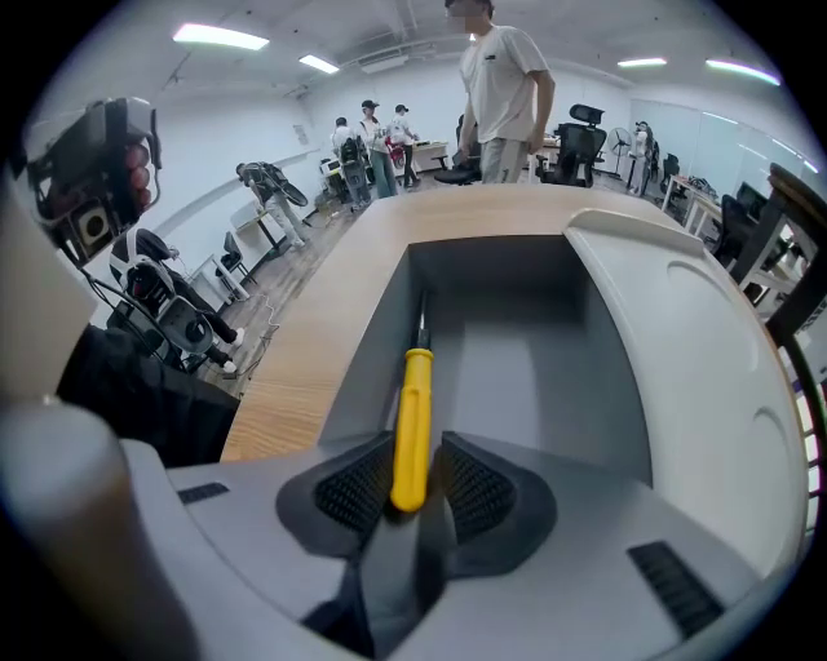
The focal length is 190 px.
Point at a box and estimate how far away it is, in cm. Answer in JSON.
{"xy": [542, 347], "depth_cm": 12.5}
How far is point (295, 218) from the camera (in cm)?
247.5
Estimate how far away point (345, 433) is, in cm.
10.3
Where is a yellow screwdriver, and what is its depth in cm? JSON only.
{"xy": [411, 413], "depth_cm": 10.9}
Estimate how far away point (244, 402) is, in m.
0.159
